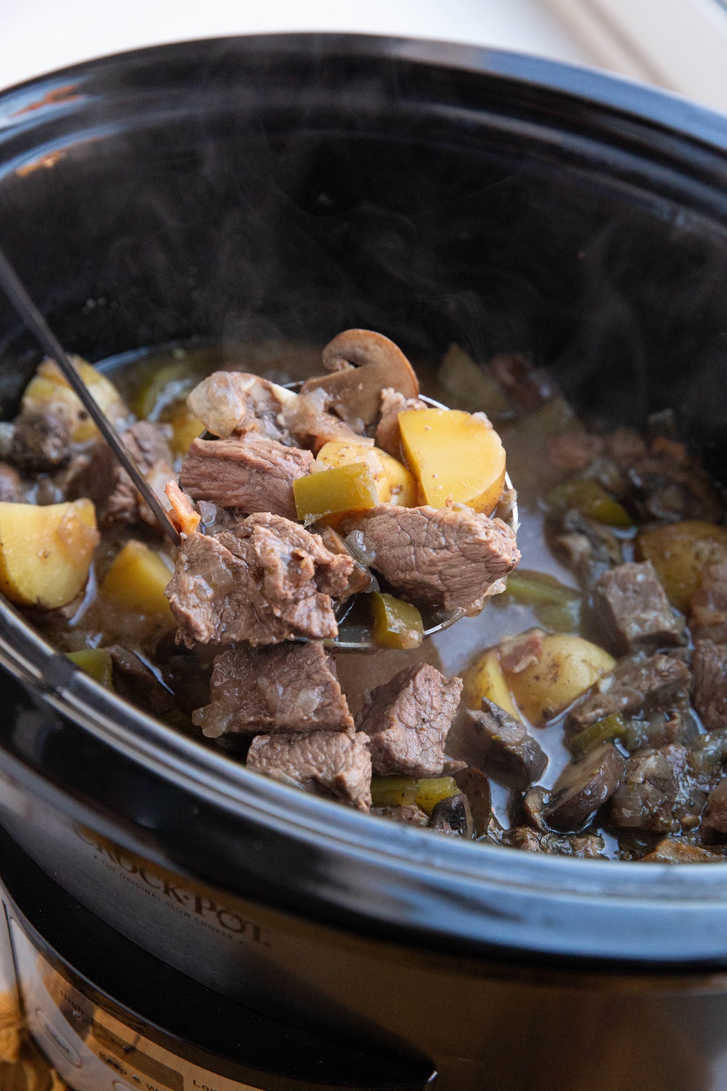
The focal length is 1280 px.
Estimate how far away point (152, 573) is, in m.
0.36
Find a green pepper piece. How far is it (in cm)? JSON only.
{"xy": [335, 492], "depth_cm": 30.7}
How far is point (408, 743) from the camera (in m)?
0.30
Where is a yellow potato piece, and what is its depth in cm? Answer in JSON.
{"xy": [558, 676], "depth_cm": 35.8}
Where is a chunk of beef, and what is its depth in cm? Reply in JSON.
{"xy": [256, 583], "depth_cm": 29.3}
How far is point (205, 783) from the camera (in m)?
0.23
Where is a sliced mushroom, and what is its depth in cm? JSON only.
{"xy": [362, 376], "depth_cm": 35.0}
